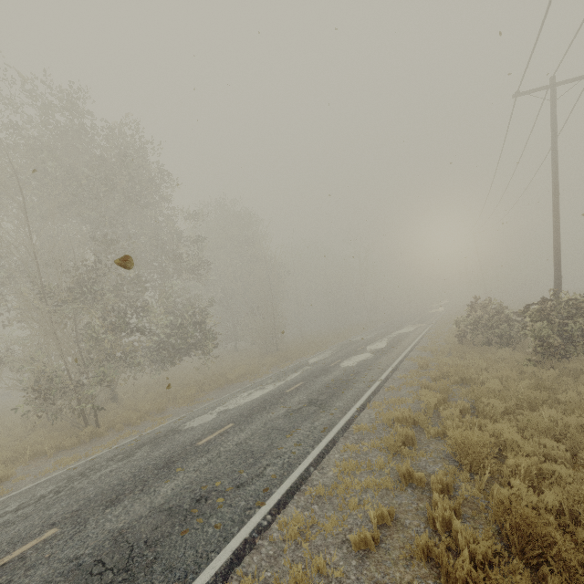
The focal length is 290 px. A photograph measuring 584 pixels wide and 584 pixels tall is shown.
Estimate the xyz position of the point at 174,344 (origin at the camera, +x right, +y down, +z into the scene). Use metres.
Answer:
(-6.91, 3.09, 17.20)

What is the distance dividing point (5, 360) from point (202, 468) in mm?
14260

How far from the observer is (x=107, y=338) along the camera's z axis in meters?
13.4

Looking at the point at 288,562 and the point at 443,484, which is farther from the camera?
the point at 443,484

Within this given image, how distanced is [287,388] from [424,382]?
5889mm

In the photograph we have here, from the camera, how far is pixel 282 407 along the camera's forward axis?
10.9 metres

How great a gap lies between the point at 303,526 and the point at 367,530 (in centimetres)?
121

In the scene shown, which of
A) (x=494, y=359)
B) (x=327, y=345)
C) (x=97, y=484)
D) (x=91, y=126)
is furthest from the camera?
(x=327, y=345)

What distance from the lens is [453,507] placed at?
4.55 metres

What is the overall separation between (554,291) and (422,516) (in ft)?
33.3

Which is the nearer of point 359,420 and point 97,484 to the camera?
point 97,484

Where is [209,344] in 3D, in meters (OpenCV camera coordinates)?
(-5.10, 3.24, 18.02)

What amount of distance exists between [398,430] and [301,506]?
3.07 m

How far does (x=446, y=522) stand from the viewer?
4430mm

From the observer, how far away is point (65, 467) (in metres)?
9.33

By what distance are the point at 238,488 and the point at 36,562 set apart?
336cm

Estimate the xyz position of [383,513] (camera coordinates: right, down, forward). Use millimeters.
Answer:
(1500, 3620, 4777)

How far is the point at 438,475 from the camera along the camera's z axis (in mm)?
5281

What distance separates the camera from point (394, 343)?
855 inches

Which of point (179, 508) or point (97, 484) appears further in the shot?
point (97, 484)

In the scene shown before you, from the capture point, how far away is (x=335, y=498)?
560 cm

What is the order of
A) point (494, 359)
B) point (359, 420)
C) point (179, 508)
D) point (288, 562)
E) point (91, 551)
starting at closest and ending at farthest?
point (288, 562), point (91, 551), point (179, 508), point (359, 420), point (494, 359)
